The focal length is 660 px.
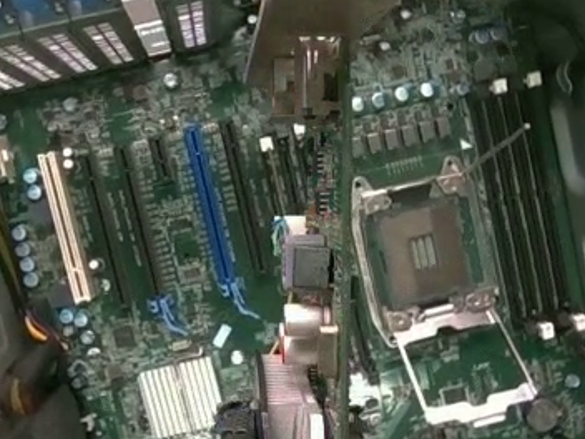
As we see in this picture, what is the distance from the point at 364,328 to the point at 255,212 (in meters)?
0.094

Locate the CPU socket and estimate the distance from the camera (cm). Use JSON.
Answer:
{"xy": [429, 253], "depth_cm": 39.0}

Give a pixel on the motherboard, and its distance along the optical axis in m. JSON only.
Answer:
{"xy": [155, 313], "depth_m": 0.374}

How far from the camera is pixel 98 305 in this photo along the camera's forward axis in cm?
37.1

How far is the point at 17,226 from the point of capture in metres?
0.361

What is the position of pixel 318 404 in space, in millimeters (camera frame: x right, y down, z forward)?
(5, 38, 134)

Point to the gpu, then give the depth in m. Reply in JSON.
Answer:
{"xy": [296, 404], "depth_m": 0.133}

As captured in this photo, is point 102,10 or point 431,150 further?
point 431,150

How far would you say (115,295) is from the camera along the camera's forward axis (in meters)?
0.371

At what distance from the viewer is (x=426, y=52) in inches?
15.24

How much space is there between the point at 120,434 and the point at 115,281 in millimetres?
91

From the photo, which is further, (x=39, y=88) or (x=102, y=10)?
(x=39, y=88)

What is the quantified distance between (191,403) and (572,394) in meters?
0.231

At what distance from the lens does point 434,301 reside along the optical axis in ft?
1.280

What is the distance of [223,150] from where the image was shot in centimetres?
37.5

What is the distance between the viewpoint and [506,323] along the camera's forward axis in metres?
0.398

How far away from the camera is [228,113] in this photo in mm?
376

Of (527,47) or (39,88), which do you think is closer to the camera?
(39,88)

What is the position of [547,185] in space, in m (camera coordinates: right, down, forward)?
(0.150, -0.020, 0.396)

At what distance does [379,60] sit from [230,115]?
9.2 cm
